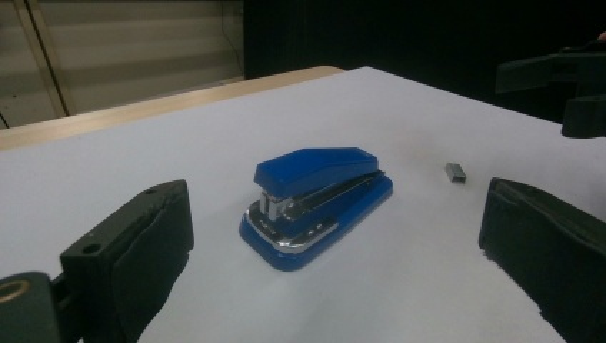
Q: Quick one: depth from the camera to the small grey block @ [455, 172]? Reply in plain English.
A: Somewhere near 30.5 centimeters.
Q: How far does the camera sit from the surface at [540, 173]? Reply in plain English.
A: Roughly 32.9 centimeters.
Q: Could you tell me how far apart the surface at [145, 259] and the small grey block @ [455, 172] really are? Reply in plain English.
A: About 30.1 centimeters.
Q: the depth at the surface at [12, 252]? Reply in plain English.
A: The camera is 18.9 centimeters from the surface at [12, 252].
